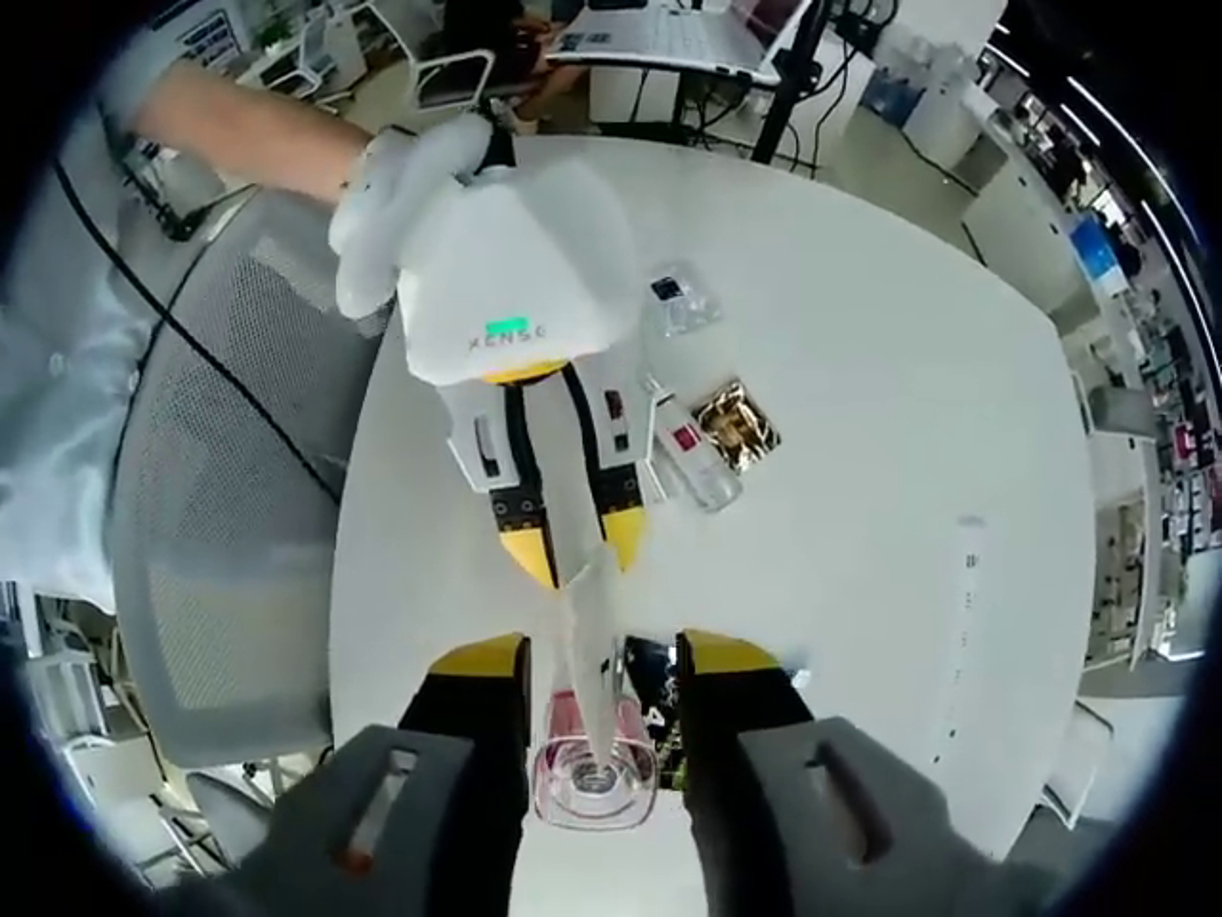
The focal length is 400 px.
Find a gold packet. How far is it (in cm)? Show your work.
Pixel: (734, 425)
Endpoints: (712, 393), (761, 459)
Size in pixels = √((761 − 712)² + (459 − 393)²) = 82 px
Real size ≈ 6.3 cm
Distance from the camera = focal length × real size ÷ size in pixels = 400 × 6.3 ÷ 82 = 30.7 cm
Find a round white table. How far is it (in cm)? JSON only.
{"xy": [898, 325], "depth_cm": 33.9}
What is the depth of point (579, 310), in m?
0.085
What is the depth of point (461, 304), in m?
0.083
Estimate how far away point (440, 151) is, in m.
0.067
